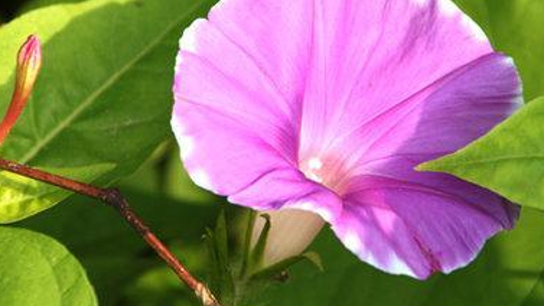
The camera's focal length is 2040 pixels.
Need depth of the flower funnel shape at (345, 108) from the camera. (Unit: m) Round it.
0.34 m
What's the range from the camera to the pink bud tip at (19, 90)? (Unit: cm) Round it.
33 cm
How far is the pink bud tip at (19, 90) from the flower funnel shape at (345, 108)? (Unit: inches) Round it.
2 in
